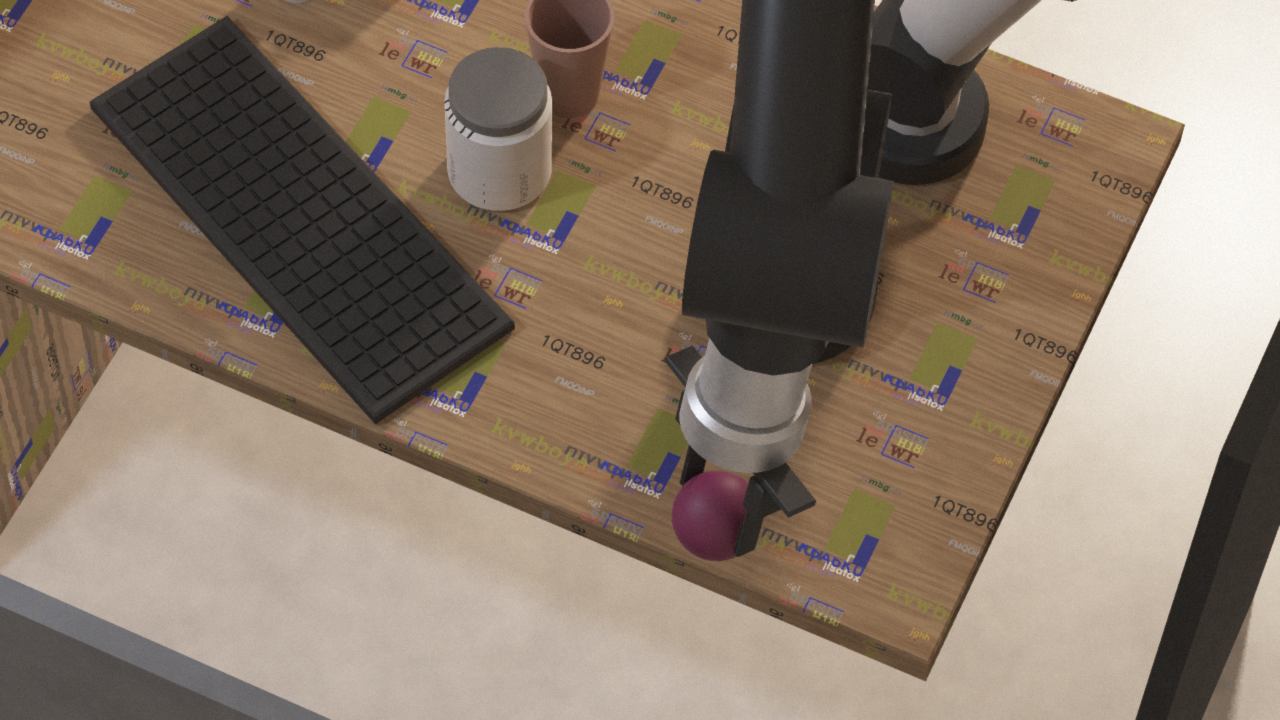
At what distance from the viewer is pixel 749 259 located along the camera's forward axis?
206.9 cm

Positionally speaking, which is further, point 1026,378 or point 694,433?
point 1026,378

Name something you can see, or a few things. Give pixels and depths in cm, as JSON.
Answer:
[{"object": "jar", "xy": [498, 129], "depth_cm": 270.0}, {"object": "keyboard", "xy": [302, 218], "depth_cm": 276.7}]

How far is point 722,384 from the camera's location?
2174 millimetres

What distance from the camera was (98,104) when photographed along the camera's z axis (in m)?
2.82

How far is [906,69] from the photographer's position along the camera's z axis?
8.863 ft

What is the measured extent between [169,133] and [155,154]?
0.89 inches

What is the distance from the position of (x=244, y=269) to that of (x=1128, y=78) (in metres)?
1.25

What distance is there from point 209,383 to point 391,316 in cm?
79.9

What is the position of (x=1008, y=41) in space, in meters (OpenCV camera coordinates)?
(0.370, -0.320, 3.714)

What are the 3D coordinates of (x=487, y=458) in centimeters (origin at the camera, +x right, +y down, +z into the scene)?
(-11.1, 7.2, 268.4)

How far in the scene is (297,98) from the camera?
2.83 meters

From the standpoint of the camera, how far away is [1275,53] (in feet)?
12.18

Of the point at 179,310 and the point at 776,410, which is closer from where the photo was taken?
the point at 776,410

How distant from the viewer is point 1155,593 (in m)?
3.40

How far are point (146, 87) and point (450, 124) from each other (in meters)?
0.26

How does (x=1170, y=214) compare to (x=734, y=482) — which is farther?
(x=1170, y=214)

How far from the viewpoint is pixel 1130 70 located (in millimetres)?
3699
